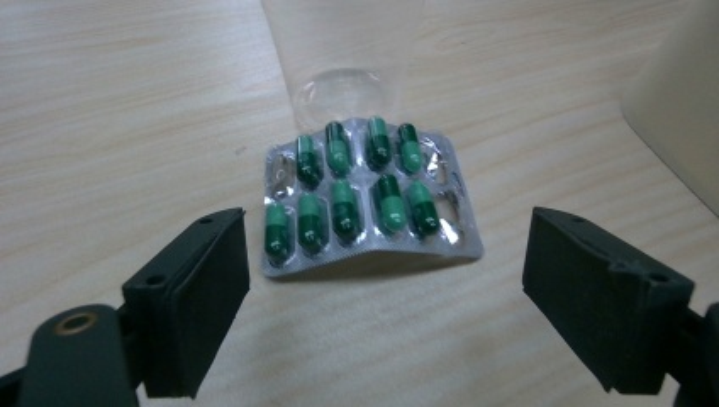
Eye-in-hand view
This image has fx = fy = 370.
Are the camera and the surface at (48, 282) separated by more than 9 cm? (Y/N) Answer: Y
How far does the camera sit from the surface at (677, 256)? Answer: 13.3 cm
What's the z-distance of the surface at (48, 238) from the camera? Answer: 13.4 cm
